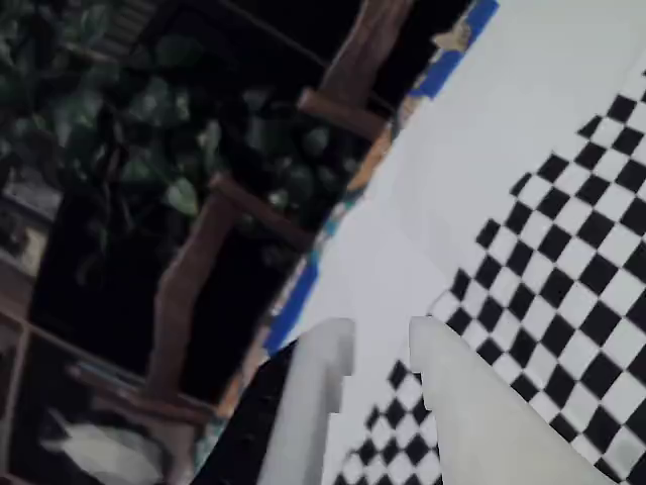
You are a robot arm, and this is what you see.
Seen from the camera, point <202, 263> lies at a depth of 81 centimeters.
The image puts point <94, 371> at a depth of 117 centimeters.
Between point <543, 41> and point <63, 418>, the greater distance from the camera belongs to point <63, 418>.
